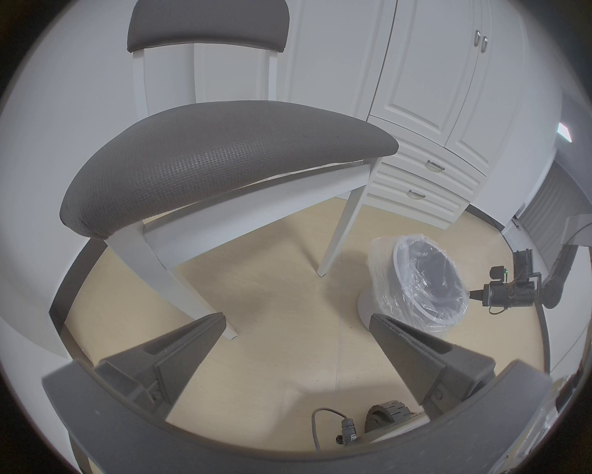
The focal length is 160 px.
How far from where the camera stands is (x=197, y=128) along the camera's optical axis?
3.59 inches

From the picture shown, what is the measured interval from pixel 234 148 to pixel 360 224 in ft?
2.450

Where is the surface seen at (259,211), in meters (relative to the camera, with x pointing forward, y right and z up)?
(0.143, -0.033, 0.025)

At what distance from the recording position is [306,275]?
0.523 meters

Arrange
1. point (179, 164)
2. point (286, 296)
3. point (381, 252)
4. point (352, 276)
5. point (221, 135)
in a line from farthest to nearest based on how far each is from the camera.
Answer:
1. point (352, 276)
2. point (286, 296)
3. point (381, 252)
4. point (221, 135)
5. point (179, 164)

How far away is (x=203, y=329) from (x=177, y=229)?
70mm

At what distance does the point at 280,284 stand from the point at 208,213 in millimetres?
413

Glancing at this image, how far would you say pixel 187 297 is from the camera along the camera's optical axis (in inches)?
5.73

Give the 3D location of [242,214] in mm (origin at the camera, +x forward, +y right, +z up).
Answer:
(131, -46, 21)

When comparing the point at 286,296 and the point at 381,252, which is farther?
the point at 286,296

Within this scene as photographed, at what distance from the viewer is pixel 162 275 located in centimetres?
10.6

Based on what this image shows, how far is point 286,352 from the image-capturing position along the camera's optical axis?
1.185ft

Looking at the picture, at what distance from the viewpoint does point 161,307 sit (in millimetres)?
371

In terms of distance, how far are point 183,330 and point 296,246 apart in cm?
53.9

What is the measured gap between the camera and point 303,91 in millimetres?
496

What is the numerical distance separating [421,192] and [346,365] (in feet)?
2.872

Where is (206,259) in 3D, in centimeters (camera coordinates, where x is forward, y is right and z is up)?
(50.7, -31.0, -7.4)

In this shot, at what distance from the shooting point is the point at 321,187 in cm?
18.6

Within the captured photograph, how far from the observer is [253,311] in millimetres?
423

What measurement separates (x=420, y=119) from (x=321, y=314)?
2.801 ft

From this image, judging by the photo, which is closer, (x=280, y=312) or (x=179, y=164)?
(x=179, y=164)

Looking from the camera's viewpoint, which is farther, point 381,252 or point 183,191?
point 381,252

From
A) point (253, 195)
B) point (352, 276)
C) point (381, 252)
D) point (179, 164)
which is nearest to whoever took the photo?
point (179, 164)
